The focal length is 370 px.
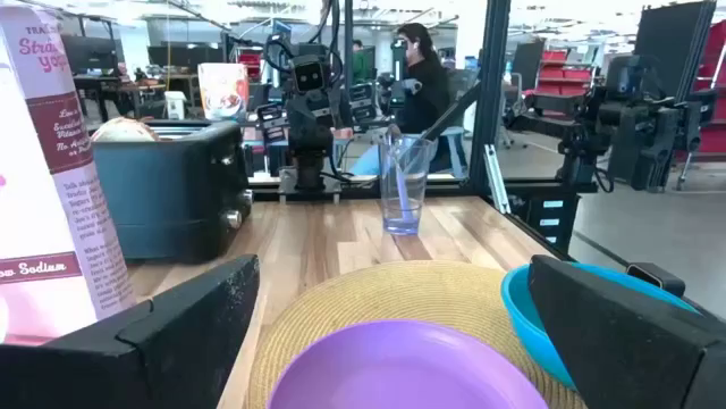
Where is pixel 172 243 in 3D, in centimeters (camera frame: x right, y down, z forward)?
(-25.4, 4.8, 48.3)

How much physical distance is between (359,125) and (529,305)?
374mm

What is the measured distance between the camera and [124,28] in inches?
168.78

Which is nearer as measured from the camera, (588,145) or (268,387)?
(268,387)

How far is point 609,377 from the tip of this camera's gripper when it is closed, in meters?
0.056

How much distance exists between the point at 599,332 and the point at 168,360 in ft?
0.289

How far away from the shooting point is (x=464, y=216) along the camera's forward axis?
2.274ft

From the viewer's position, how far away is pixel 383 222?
24.68 inches

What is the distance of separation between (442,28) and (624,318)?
379.7cm

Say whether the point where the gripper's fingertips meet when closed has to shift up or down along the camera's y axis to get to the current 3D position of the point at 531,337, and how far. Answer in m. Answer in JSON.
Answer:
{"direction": "down", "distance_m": 0.082}

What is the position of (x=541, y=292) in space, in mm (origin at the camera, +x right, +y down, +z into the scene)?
(49, 24, 101)

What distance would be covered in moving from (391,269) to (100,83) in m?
5.290

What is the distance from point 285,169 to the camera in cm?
79.2

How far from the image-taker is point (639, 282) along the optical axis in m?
0.343

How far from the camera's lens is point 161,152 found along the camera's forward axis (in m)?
0.448

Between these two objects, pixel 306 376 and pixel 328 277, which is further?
pixel 328 277

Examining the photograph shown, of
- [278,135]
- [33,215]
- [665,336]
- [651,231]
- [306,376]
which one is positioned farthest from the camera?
[651,231]

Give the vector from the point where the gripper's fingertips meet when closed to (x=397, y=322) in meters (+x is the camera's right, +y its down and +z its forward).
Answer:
(0.020, 0.089, 0.238)

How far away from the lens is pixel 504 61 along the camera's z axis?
71.4 centimetres

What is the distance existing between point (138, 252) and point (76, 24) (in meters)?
5.303

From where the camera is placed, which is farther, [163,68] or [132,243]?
[163,68]

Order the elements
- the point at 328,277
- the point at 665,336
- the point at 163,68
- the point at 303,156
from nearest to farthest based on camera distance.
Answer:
1. the point at 665,336
2. the point at 328,277
3. the point at 303,156
4. the point at 163,68

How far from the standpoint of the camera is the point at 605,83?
27.94 inches

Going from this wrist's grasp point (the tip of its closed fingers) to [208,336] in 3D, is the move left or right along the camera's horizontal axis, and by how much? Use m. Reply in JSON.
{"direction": "left", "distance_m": 0.044}

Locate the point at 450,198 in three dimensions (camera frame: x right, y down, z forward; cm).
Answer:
(18.5, -2.0, 79.6)

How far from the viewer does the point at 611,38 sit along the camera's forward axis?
3.595m

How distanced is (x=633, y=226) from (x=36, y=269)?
3.395m
